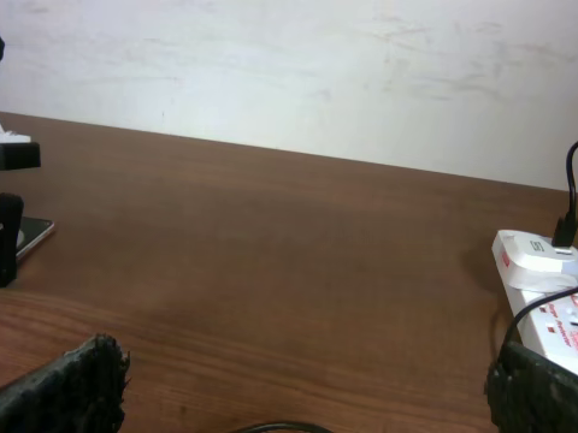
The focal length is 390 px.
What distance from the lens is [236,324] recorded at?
0.324 metres

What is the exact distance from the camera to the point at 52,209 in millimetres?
460

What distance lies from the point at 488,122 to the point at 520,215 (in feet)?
0.495

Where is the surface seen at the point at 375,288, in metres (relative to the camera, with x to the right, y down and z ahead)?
(0.082, 0.068, 0.369)

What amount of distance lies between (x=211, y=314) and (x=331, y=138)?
0.382 meters

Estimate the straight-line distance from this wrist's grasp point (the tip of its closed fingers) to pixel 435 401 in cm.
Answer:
22.3

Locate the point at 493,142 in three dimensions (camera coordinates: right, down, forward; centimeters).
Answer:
(30.9, -11.2, 57.1)

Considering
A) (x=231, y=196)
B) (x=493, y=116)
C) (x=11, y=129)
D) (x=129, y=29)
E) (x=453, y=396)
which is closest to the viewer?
(x=453, y=396)

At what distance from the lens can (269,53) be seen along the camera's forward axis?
58.0 centimetres

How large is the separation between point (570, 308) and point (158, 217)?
1.375 ft

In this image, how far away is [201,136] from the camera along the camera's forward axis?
2.204ft

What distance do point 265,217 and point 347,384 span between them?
9.24 inches

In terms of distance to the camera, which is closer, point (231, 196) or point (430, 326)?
point (430, 326)

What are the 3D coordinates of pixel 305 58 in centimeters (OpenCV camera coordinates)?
(2.5, -23.3, 57.3)

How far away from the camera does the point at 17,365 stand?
285 millimetres

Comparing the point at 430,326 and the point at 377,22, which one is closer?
the point at 430,326

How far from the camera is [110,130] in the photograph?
0.680 m

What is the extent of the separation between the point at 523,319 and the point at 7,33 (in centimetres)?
82.9

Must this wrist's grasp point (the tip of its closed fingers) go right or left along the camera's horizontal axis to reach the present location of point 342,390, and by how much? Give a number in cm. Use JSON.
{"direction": "right", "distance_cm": 3.3}

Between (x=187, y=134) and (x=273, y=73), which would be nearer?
(x=273, y=73)

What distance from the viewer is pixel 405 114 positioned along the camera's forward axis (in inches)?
22.89

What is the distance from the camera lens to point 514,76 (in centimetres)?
52.4

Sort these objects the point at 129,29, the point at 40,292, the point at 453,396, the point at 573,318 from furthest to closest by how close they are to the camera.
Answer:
1. the point at 129,29
2. the point at 40,292
3. the point at 573,318
4. the point at 453,396

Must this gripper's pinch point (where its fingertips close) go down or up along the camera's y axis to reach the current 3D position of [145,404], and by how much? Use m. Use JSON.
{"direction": "down", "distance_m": 0.090}

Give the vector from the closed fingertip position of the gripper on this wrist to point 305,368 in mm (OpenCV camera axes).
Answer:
(7, 79, 195)

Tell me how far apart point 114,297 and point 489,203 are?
18.75 inches

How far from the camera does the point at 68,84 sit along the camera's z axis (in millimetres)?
675
